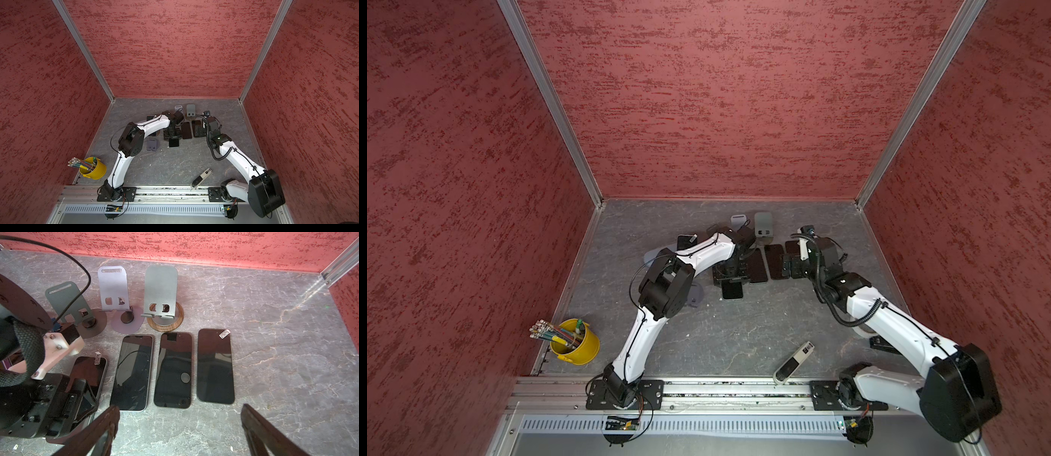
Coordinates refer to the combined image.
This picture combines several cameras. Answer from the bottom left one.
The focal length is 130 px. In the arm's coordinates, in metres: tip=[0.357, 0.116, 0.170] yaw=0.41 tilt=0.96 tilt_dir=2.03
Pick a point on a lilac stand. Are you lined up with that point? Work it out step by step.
Lilac stand: pixel (113, 286)
Going straight down, the gripper lands at: (181, 412)
Offset right in the image ≈ -0.131 m
Offset up in the image ≈ 0.212 m
Image right, in the arm's axes = (cos(yaw), sin(yaw)) = (cos(0.41), sin(0.41)) = (0.917, 0.399)
Image up, in the arm's axes = (-sin(yaw), cos(yaw)) = (-0.399, 0.917)
Move = offset right · image right + offset up · image up = -0.131 · (0.917, 0.399) + 0.212 · (-0.399, 0.917) = (-0.205, 0.142) m
New position = tip + move = (0.357, 0.116) + (-0.205, 0.142) = (0.152, 0.258) m
Length of the move = √((-0.205)² + 0.142²) = 0.249 m
Lined up (within 0.02 m)? 0.249 ≥ 0.02, so no
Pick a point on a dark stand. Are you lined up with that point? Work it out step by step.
Dark stand: pixel (64, 298)
Going straight down, the gripper lands at: (181, 412)
Offset right in the image ≈ -0.232 m
Offset up in the image ≈ 0.194 m
Image right, in the arm's axes = (cos(yaw), sin(yaw)) = (cos(0.41), sin(0.41)) = (0.917, 0.399)
Image up, in the arm's axes = (-sin(yaw), cos(yaw)) = (-0.399, 0.917)
Move = offset right · image right + offset up · image up = -0.232 · (0.917, 0.399) + 0.194 · (-0.399, 0.917) = (-0.290, 0.085) m
New position = tip + move = (0.357, 0.116) + (-0.290, 0.085) = (0.067, 0.201) m
Length of the move = √((-0.290)² + 0.085²) = 0.302 m
Lined up (within 0.02 m)? 0.302 ≥ 0.02, so no
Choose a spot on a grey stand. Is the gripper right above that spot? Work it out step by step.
Grey stand: pixel (161, 286)
Going straight down, the gripper lands at: (181, 412)
Offset right in the image ≈ -0.035 m
Offset up in the image ≈ 0.213 m
Image right, in the arm's axes = (cos(yaw), sin(yaw)) = (cos(0.41), sin(0.41)) = (0.917, 0.399)
Image up, in the arm's axes = (-sin(yaw), cos(yaw)) = (-0.399, 0.917)
Move = offset right · image right + offset up · image up = -0.035 · (0.917, 0.399) + 0.213 · (-0.399, 0.917) = (-0.117, 0.181) m
New position = tip + move = (0.357, 0.116) + (-0.117, 0.181) = (0.240, 0.297) m
Length of the move = √((-0.117)² + 0.181²) = 0.216 m
Lined up (within 0.02 m)? 0.216 ≥ 0.02, so no
